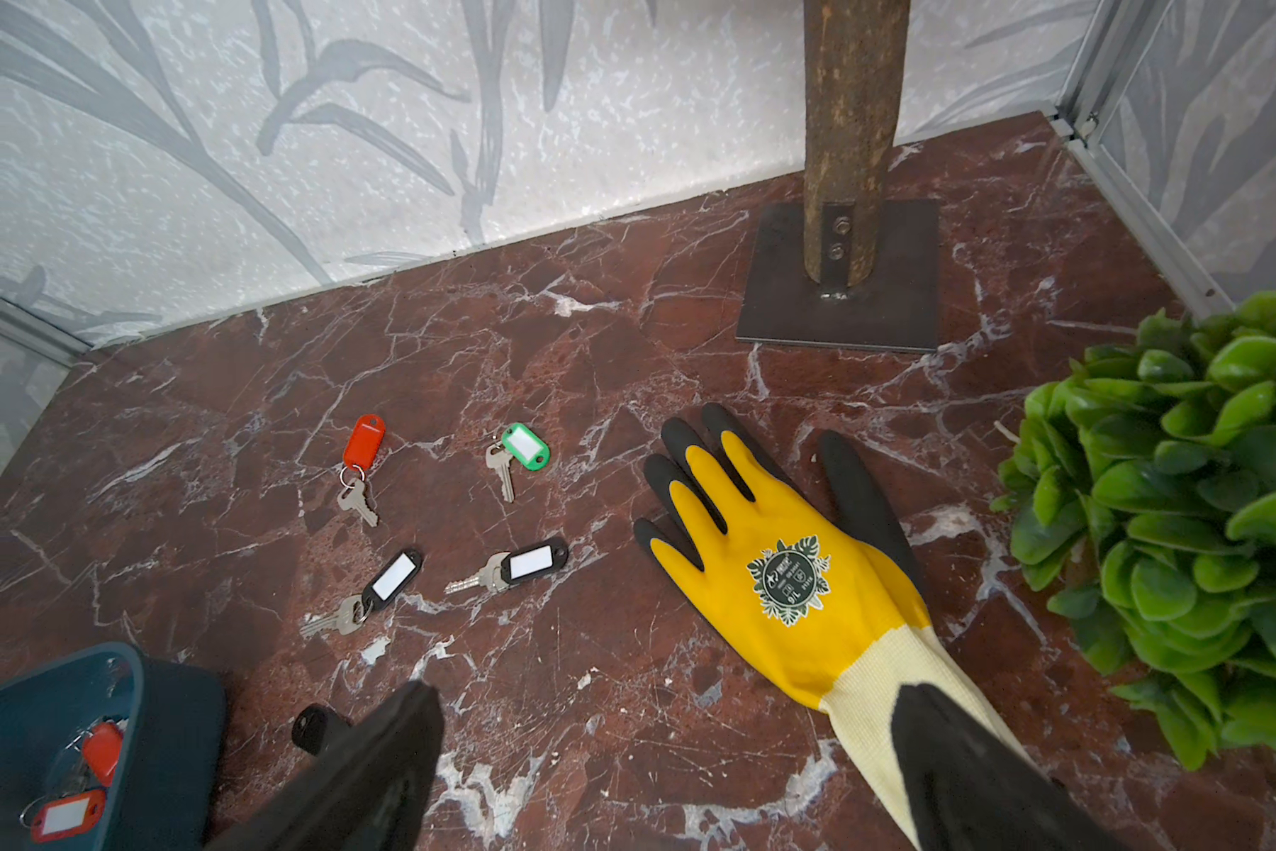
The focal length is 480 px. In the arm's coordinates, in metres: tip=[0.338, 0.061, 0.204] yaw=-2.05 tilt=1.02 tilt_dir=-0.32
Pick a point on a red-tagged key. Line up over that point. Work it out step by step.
Red-tagged key: at (366, 435)
Where the gripper would land: (758, 723)
Error right in the image ~ -0.313 m
Error up in the image ~ 0.198 m
Image right, in the arm's axes = (cos(yaw), sin(yaw)) = (cos(-2.05), sin(-2.05)) = (-0.461, -0.887)
Image up, in the arm's axes = (-sin(yaw), cos(yaw)) = (0.887, -0.461)
Move = error right * image right + error up * image up = -0.313 * (-0.461, -0.887) + 0.198 * (0.887, -0.461) = (0.320, 0.186) m
Goal = tip + move = (0.338, 0.061) + (0.320, 0.186) = (0.658, 0.247) m
Distance to move = sqrt(0.320**2 + 0.186**2) = 0.370 m
Already lined up (within 0.02 m)? 0.370 >= 0.02, so no
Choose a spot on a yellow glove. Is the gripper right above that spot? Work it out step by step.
Yellow glove: at (805, 595)
Where the gripper would land: (758, 723)
Error right in the image ~ 0.033 m
Error up in the image ~ 0.056 m
Image right, in the arm's axes = (cos(yaw), sin(yaw)) = (cos(-2.05), sin(-2.05)) = (-0.461, -0.887)
Image up, in the arm's axes = (-sin(yaw), cos(yaw)) = (0.887, -0.461)
Move = error right * image right + error up * image up = 0.033 * (-0.461, -0.887) + 0.056 * (0.887, -0.461) = (0.034, -0.055) m
Goal = tip + move = (0.338, 0.061) + (0.034, -0.055) = (0.372, 0.006) m
Distance to move = sqrt(0.034**2 + (-0.055)**2) = 0.065 m
Lined up (within 0.02 m)? 0.065 >= 0.02, so no
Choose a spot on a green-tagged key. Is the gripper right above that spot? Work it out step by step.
Green-tagged key: at (522, 441)
Where the gripper would land: (758, 723)
Error right in the image ~ -0.169 m
Error up in the image ~ 0.180 m
Image right, in the arm's axes = (cos(yaw), sin(yaw)) = (cos(-2.05), sin(-2.05)) = (-0.461, -0.887)
Image up, in the arm's axes = (-sin(yaw), cos(yaw)) = (0.887, -0.461)
Move = error right * image right + error up * image up = -0.169 * (-0.461, -0.887) + 0.180 * (0.887, -0.461) = (0.238, 0.067) m
Goal = tip + move = (0.338, 0.061) + (0.238, 0.067) = (0.576, 0.128) m
Distance to move = sqrt(0.238**2 + 0.067**2) = 0.247 m
Lined up (within 0.02 m)? 0.247 >= 0.02, so no
